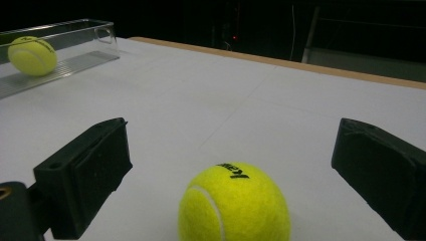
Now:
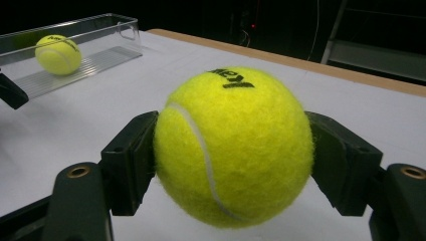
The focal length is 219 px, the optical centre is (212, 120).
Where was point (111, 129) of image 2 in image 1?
[83, 120]
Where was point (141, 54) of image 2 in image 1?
[118, 57]
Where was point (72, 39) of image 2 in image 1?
[46, 40]
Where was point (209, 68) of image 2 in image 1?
[184, 67]
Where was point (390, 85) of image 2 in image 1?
[353, 76]
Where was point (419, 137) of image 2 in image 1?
[374, 114]
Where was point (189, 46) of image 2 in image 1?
[166, 49]
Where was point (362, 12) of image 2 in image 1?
[333, 21]
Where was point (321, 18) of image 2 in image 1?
[296, 27]
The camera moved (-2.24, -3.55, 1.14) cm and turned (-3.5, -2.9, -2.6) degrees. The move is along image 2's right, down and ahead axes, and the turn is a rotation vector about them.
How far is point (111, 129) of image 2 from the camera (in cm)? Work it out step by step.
Same point in image 1: (83, 120)
Lens distortion: small
Without the rotation = (83, 120) rotated by (3.5, 2.9, 2.6) degrees = (98, 101)
Parallax in y = 101 - 129 = -28 px
Pixels from centre = 101 - 120 = -19 px
Depth = (focal length * move down - pixels from centre * move ahead) / parallax = (219 * (-3.55) - (-19) * 1.14) / (-28) = (-777.45 - (-21.66)) / (-28) = -755.79 / (-28) = 27.0 cm
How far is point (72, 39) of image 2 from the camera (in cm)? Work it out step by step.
Same point in image 1: (46, 40)
Lens distortion: small
Without the rotation = (46, 40) rotated by (3.5, 2.9, 2.6) degrees = (63, 20)
Parallax in y = 20 - 39 = -19 px
Pixels from centre = 20 - 120 = -100 px
Depth = (focal length * move down - pixels from centre * move ahead) / parallax = (219 * (-3.55) - (-100) * 1.14) / (-19) = (-777.45 - (-114)) / (-19) = -663.45 / (-19) = 34.9 cm
